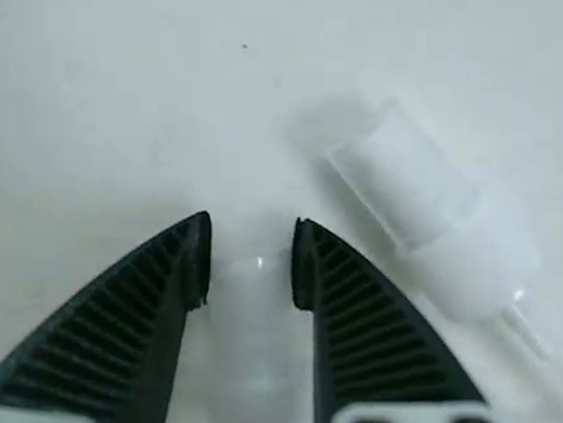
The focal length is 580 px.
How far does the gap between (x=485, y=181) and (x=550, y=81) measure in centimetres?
2.9

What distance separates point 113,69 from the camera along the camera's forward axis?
0.147 metres

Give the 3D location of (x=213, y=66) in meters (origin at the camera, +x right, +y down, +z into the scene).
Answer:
(-0.017, -0.037, 0.146)

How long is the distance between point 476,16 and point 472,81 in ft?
0.053

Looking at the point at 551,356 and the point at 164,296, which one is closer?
the point at 164,296

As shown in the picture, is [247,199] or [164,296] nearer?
[164,296]

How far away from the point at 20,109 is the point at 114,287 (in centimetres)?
6.8

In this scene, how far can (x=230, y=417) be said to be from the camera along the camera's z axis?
0.147m

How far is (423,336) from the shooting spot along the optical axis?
101 millimetres

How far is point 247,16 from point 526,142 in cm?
7.6

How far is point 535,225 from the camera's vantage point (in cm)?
15.0

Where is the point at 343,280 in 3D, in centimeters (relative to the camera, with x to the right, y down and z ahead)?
(1.2, 1.3, 11.4)

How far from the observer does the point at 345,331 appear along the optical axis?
10.2 cm

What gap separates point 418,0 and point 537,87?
3.7cm

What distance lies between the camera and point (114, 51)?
0.147 meters

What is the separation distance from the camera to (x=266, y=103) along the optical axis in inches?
5.83

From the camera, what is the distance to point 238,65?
0.481 ft

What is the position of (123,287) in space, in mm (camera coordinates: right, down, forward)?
(-29, 14, 108)

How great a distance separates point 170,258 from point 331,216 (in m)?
0.047

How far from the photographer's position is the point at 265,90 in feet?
0.484
